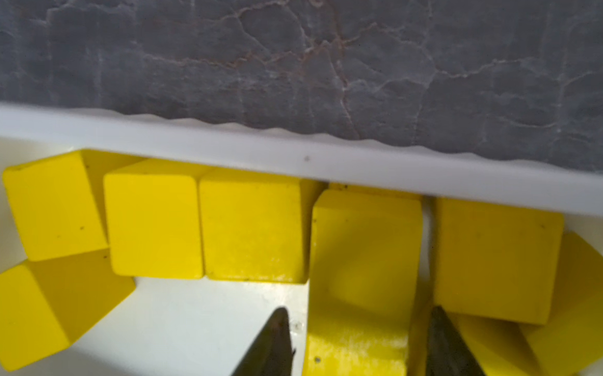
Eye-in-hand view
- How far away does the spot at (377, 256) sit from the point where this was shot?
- 9.5 centimetres
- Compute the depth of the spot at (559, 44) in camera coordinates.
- 9.4 centimetres
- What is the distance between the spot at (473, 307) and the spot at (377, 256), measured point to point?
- 2.9 centimetres
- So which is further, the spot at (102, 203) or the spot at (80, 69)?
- the spot at (80, 69)
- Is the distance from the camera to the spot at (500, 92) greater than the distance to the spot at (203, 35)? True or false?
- false
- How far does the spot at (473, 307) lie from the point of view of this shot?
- 9.3 centimetres
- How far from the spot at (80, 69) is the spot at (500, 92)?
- 15.3 centimetres
